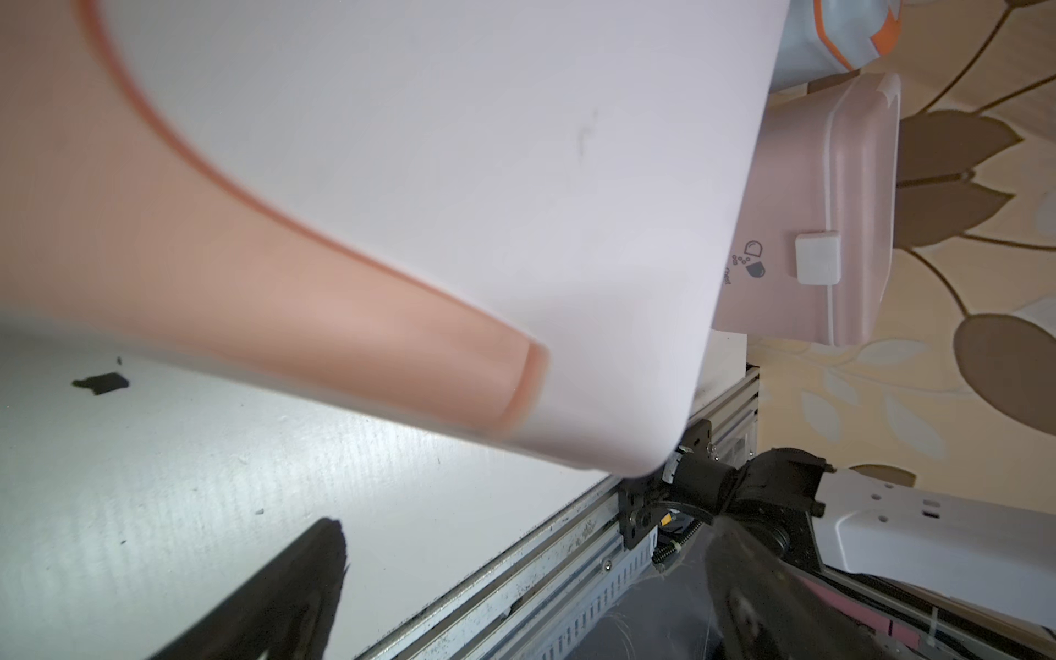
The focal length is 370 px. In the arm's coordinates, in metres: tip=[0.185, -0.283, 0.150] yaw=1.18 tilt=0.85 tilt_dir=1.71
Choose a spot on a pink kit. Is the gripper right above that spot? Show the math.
Pink kit: at (812, 200)
Spot straight below the gripper: (345, 416)
Gap right in the picture ≈ 0.337 m
Gap up in the picture ≈ 0.133 m
Picture right, in the arm's axes = (cos(yaw), sin(yaw)) = (cos(1.18), sin(1.18)) = (0.381, 0.925)
Picture up, in the arm's axes = (-sin(yaw), cos(yaw)) = (-0.925, 0.381)
Move = gap right × picture right + gap up × picture up = 0.337 × (0.381, 0.925) + 0.133 × (-0.925, 0.381) = (0.005, 0.362) m
Goal = tip + move = (0.185, -0.283) + (0.005, 0.362) = (0.190, 0.079) m
Length of the move = √(0.005² + 0.362²) = 0.362 m
Lined up (within 0.02 m)? 0.362 ≥ 0.02, so no
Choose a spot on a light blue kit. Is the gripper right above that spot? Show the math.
Light blue kit: at (828, 34)
Spot straight below the gripper: (345, 416)
Gap right in the picture ≈ 0.272 m
Gap up in the picture ≈ 0.225 m
Picture right, in the arm's axes = (cos(yaw), sin(yaw)) = (cos(1.18), sin(1.18)) = (0.381, 0.925)
Picture up, in the arm's axes = (-sin(yaw), cos(yaw)) = (-0.925, 0.381)
Move = gap right × picture right + gap up × picture up = 0.272 × (0.381, 0.925) + 0.225 × (-0.925, 0.381) = (-0.104, 0.337) m
Goal = tip + move = (0.185, -0.283) + (-0.104, 0.337) = (0.081, 0.054) m
Length of the move = √((-0.104)² + 0.337²) = 0.353 m
Lined up (within 0.02 m)? 0.353 ≥ 0.02, so no
